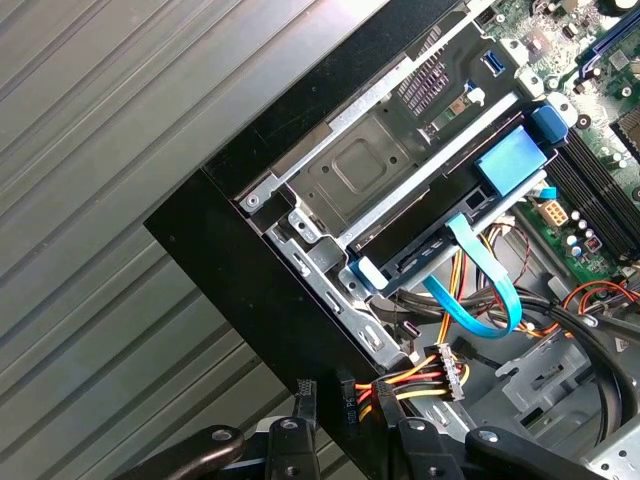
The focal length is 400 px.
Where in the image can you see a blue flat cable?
(513, 301)

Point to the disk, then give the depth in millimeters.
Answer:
(430, 251), 186 millimeters

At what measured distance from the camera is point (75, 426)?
355mm

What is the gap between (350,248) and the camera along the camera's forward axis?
0.609ft

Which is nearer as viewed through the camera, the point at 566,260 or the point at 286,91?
the point at 286,91

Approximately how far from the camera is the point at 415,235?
18.5 cm

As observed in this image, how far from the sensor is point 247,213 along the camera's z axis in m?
0.171

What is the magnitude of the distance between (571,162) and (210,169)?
286 mm

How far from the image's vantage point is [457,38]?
0.189 metres

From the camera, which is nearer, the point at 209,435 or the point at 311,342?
the point at 209,435

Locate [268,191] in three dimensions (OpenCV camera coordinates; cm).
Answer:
(-2.2, -2.3, 17.0)

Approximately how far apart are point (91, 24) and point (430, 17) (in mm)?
309

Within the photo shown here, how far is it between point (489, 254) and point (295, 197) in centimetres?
8.9

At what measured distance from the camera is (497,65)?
0.601 ft

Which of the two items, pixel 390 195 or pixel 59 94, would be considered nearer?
pixel 390 195

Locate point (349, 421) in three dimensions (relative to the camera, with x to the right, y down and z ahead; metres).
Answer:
(0.012, 0.070, 0.156)

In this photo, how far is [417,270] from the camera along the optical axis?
0.620 feet

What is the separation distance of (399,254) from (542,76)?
0.759 ft

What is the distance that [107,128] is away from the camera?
1.108 ft
